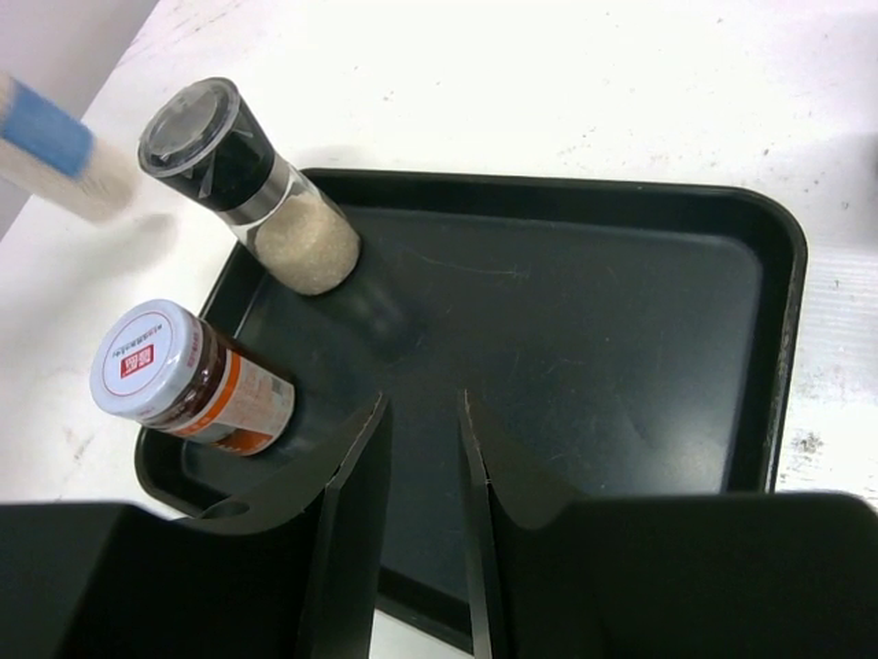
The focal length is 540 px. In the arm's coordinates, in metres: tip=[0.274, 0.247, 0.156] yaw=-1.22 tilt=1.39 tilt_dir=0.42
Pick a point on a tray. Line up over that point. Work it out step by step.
Tray: pixel (620, 316)
Where the gripper would land: (536, 500)
Offset right in the picture ≈ 0.054 m
Offset up in the picture ≈ 0.090 m
Picture right, in the arm's axes = (cos(yaw), sin(yaw)) = (cos(-1.22), sin(-1.22)) = (0.344, -0.939)
Picture up, in the arm's axes = (-sin(yaw), cos(yaw)) = (0.939, 0.344)
Move = offset right · picture right + offset up · picture up = 0.054 · (0.344, -0.939) + 0.090 · (0.939, 0.344) = (0.103, -0.020) m
Goal = tip + move = (0.274, 0.247) + (0.103, -0.020) = (0.377, 0.227) m
Distance to move = √(0.103² + (-0.020)²) = 0.105 m
Lined up to begin with (within 0.02 m)? 0.105 ≥ 0.02, so no
